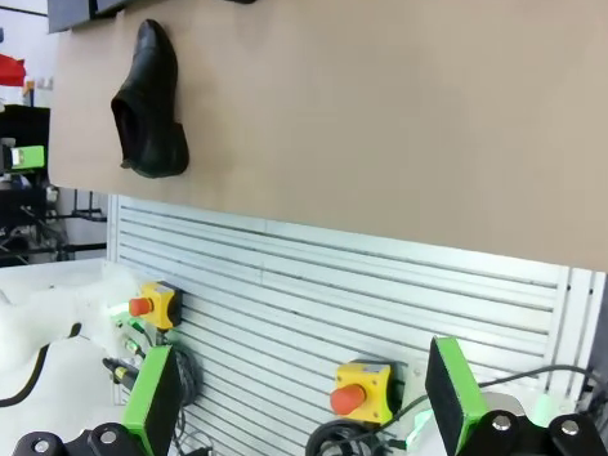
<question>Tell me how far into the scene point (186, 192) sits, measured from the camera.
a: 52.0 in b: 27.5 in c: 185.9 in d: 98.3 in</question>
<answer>b</answer>
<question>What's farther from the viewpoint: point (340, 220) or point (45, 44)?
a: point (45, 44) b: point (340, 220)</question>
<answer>a</answer>
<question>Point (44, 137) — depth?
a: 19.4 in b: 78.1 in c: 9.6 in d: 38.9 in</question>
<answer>b</answer>
